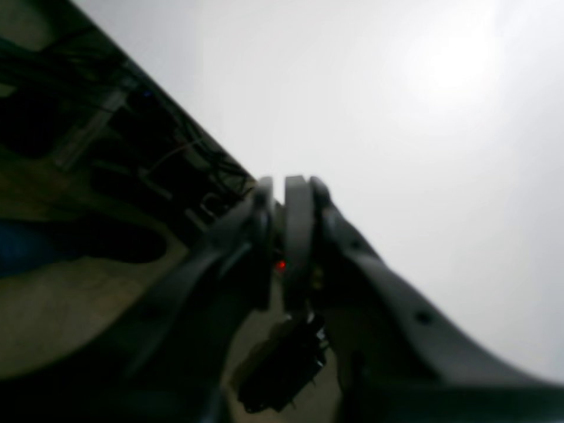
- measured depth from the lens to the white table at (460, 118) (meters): 0.154
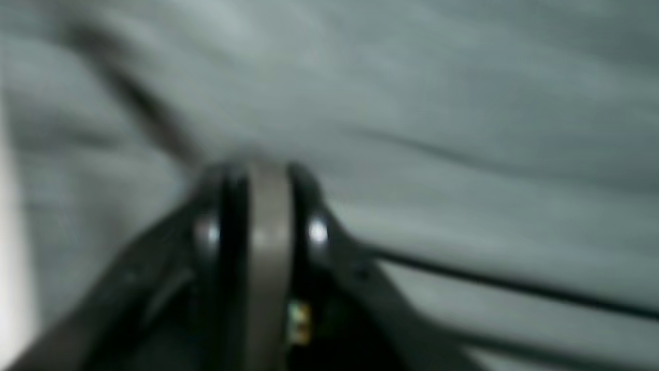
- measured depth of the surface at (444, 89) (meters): 0.146
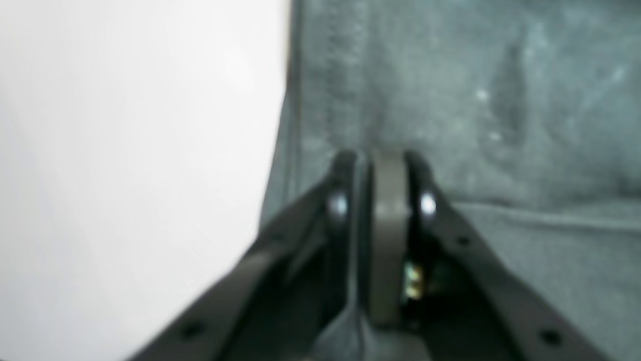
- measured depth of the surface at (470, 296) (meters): 0.072
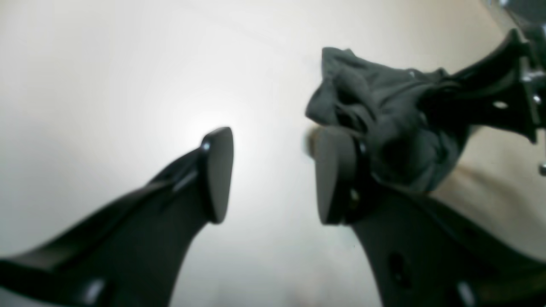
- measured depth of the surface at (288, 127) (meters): 0.264
